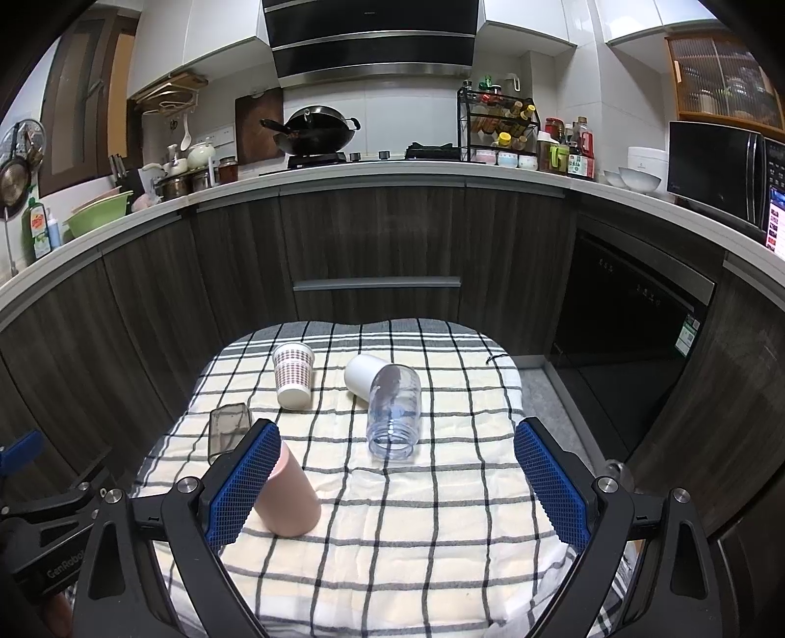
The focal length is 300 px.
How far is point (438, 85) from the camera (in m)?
1.077
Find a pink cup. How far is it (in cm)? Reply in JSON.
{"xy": [287, 506], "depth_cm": 24.6}
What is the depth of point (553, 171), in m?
0.937
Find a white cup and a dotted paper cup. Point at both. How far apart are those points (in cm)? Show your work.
White cup: at (361, 371), depth ≈ 43.7 cm
Dotted paper cup: at (293, 359), depth ≈ 45.6 cm
Difference across the image ≈ 11.2 cm
Depth difference = 45.6 − 43.7 = 1.9 cm
Distance = √(difference across the image² + depth difference²) = √(11.2² + 1.9²) = 11.4 cm
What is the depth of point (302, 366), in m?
0.456
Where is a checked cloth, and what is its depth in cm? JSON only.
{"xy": [442, 541], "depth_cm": 26.8}
